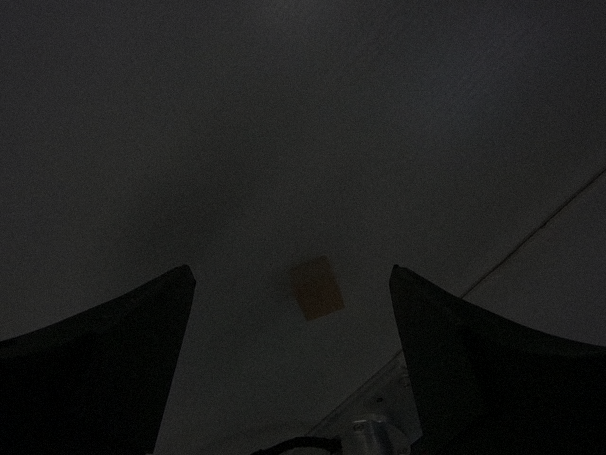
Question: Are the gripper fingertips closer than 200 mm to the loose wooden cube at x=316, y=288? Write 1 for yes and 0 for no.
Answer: 1

